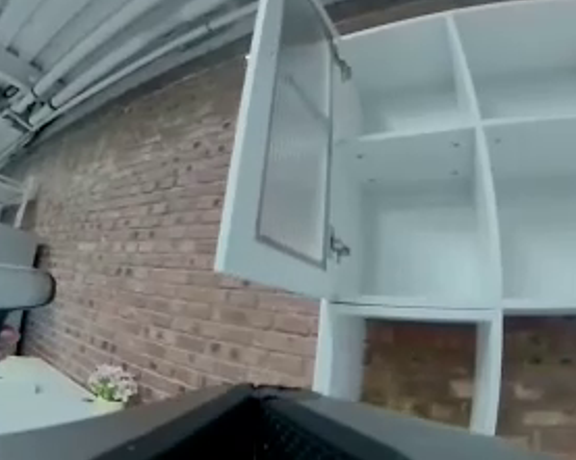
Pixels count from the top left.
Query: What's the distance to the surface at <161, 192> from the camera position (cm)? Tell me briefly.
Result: 134.1cm or so.
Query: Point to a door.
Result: <290, 130>
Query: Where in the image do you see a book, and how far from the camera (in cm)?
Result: I can't tell, because I don't see any book.
